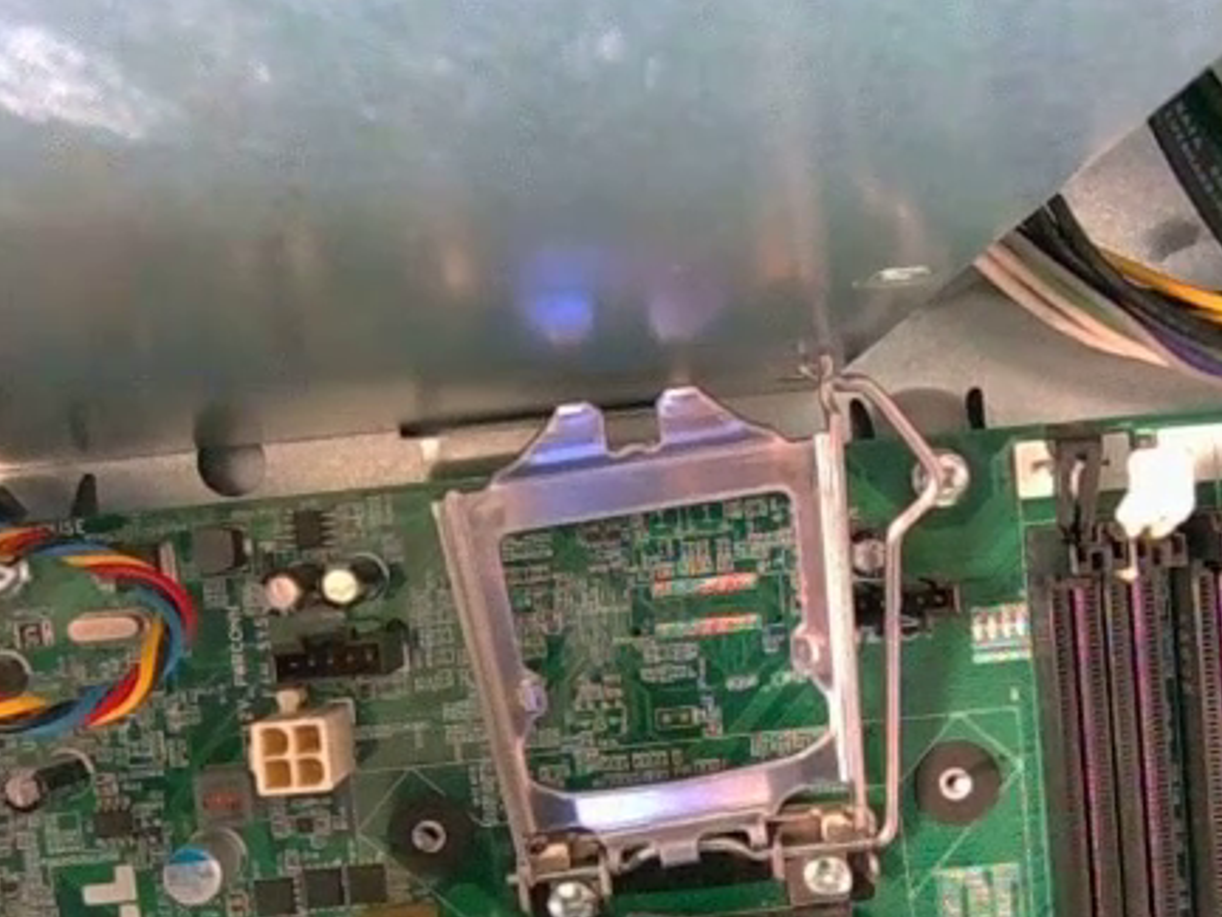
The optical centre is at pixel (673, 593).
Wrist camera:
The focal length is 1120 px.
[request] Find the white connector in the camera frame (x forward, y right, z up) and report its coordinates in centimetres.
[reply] 14.7, -4.9, -2.1
